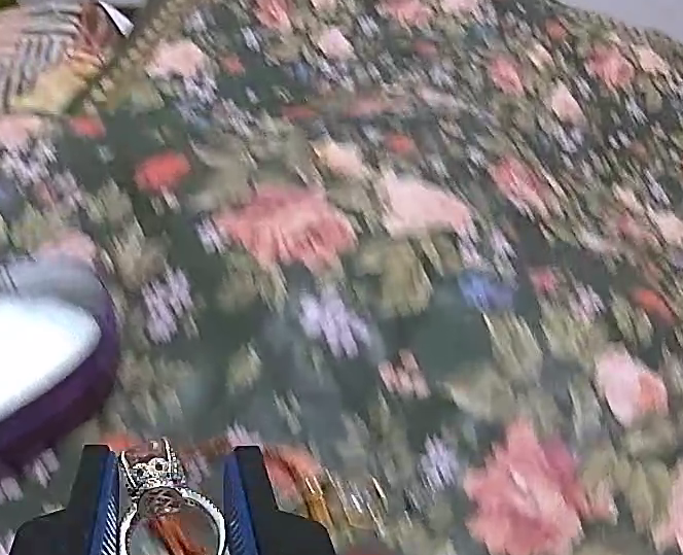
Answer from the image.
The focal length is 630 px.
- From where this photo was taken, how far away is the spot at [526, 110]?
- 62.5 cm
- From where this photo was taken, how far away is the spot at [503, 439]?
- 23.5 cm
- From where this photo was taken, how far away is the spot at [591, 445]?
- 23.1 cm
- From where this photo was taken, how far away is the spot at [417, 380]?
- 24.5 cm
